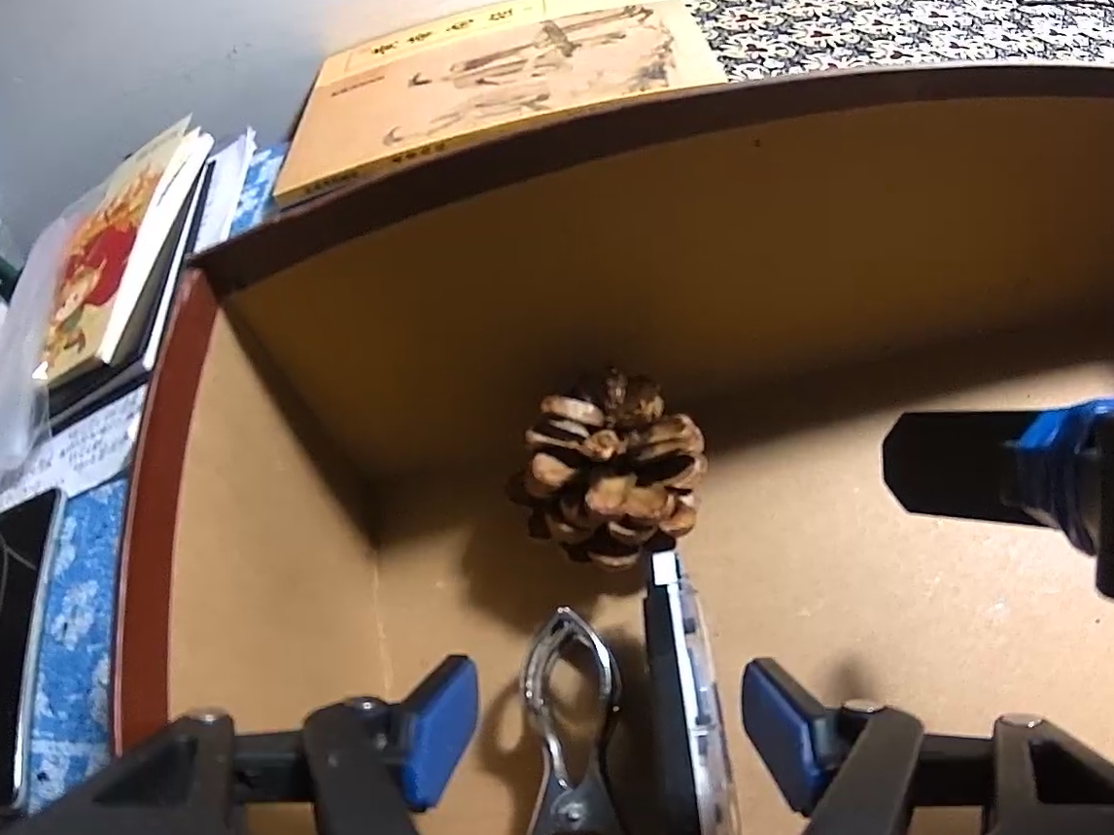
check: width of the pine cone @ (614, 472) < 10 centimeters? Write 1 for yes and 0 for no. 1
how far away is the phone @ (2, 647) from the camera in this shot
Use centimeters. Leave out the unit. 24.1
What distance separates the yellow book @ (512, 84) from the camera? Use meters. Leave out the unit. 0.348
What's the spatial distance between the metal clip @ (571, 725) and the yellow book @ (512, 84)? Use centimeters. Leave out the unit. 33.1
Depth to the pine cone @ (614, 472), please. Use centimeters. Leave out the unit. 18.2
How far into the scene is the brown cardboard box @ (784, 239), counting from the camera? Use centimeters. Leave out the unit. 17.0
